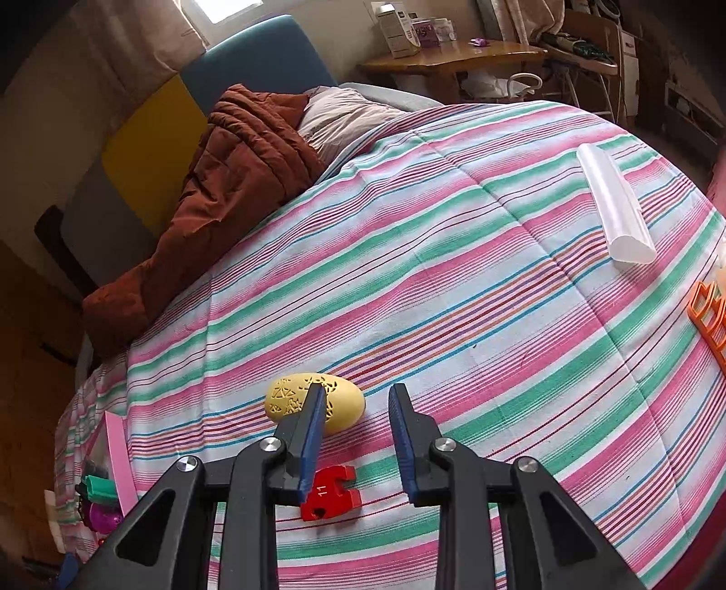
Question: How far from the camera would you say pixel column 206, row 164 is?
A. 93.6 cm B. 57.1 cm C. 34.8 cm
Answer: C. 34.8 cm

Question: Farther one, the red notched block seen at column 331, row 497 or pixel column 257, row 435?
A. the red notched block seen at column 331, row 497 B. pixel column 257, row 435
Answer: B. pixel column 257, row 435

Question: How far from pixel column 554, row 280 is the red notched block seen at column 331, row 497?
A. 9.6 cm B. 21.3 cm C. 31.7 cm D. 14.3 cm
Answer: B. 21.3 cm

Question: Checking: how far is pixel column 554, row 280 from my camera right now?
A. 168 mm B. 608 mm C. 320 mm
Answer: A. 168 mm

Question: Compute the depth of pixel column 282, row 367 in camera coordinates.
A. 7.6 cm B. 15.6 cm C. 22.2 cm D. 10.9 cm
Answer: C. 22.2 cm

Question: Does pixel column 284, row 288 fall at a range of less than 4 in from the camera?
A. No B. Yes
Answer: A. No

